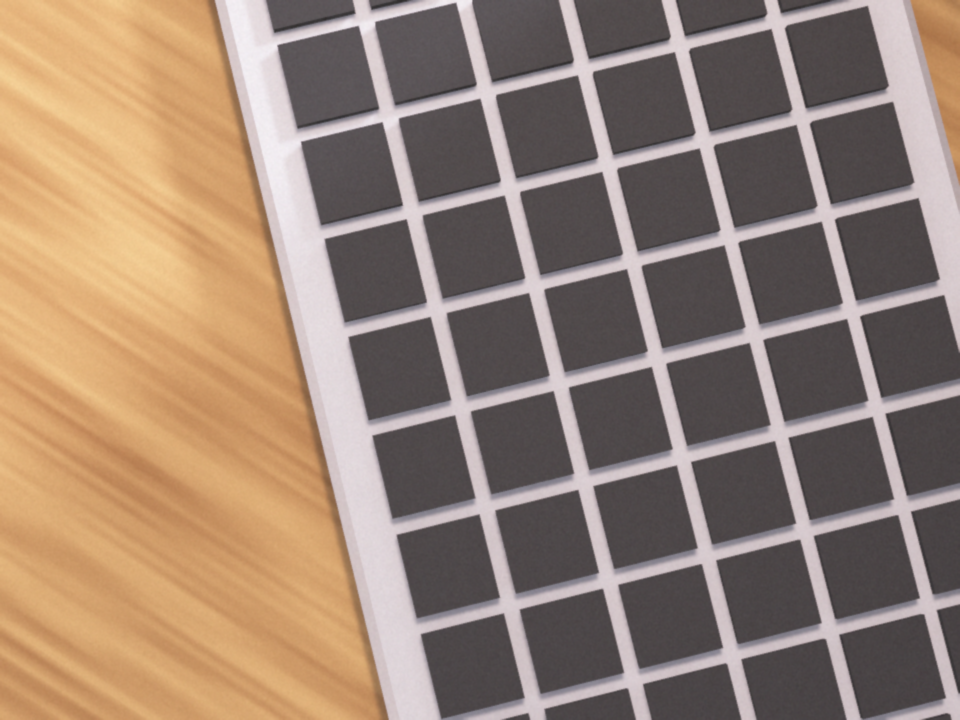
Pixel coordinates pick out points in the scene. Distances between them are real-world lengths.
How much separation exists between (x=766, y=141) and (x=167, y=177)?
0.381ft

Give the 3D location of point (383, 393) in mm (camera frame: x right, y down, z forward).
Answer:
(-18, 6, 408)

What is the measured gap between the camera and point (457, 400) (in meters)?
0.41

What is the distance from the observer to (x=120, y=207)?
42.7cm

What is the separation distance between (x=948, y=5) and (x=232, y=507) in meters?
0.17

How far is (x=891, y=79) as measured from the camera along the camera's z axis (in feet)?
1.37

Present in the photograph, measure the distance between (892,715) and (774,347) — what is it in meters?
0.07

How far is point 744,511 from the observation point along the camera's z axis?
1.339 ft

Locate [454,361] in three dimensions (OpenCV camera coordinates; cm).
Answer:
(-0.5, 0.0, 41.2)

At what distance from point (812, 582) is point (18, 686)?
0.15 m

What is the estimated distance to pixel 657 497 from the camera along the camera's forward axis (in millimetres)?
408

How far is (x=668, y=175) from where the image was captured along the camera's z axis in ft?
1.35

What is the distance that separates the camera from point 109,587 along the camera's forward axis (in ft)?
1.38

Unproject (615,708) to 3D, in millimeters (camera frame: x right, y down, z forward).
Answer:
(25, 64, 405)

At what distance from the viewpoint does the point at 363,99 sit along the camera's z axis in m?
0.41

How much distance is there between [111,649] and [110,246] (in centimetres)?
7.8

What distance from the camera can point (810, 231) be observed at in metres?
0.41

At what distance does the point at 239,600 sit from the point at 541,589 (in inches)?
2.33
